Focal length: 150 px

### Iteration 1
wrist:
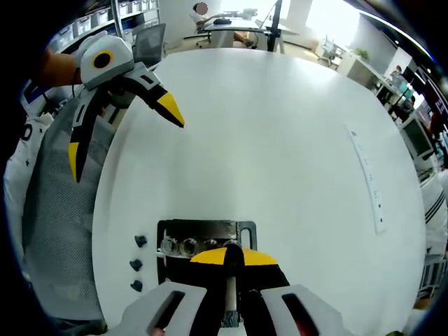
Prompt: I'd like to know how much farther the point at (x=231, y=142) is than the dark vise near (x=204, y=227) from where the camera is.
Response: Roughly 99 millimetres

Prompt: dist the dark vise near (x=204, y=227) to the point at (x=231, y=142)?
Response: Roughly 156 millimetres

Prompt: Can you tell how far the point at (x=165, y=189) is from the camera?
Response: Roughly 213 millimetres

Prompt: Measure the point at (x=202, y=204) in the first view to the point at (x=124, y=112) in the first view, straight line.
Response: Roughly 1804 millimetres


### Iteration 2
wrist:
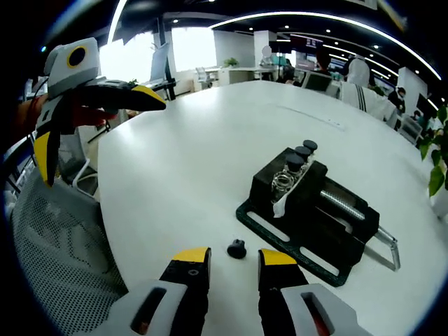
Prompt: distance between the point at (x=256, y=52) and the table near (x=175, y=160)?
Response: Roughly 6189 millimetres

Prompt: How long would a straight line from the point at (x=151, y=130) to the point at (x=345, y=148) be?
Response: Roughly 523 millimetres

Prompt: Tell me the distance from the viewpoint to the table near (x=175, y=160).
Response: Roughly 257 millimetres

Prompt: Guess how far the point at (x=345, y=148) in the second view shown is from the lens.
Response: Roughly 268 millimetres

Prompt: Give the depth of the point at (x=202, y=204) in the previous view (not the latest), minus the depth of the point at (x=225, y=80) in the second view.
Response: -3214 millimetres

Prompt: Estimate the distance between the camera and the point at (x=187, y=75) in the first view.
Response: Roughly 347 millimetres

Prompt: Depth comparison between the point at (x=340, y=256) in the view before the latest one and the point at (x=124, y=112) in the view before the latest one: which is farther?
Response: The point at (x=124, y=112) in the view before the latest one

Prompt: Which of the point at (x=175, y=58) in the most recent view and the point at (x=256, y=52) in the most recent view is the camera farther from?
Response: The point at (x=256, y=52) in the most recent view

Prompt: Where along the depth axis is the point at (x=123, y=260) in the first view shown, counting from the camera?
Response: Roughly 164 millimetres

